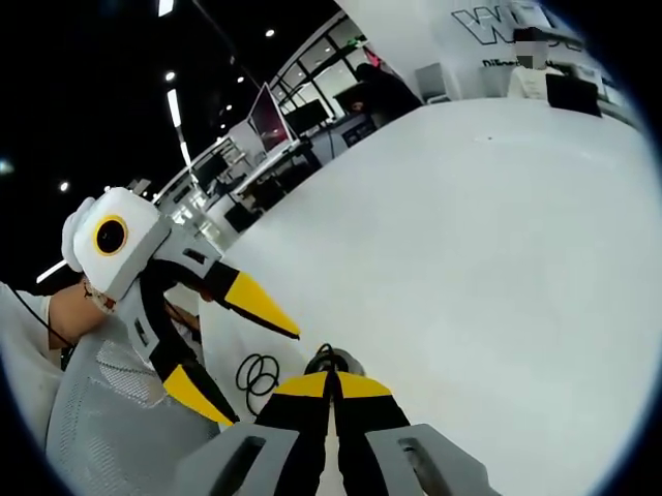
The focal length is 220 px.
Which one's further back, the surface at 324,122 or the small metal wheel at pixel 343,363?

The surface at 324,122.

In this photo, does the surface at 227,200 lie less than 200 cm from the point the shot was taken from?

No.

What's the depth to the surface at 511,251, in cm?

14.0 cm.

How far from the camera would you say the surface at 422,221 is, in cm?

22.6 cm.

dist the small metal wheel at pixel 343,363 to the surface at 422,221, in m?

0.172 m.

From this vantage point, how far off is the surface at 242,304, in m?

0.119 m.

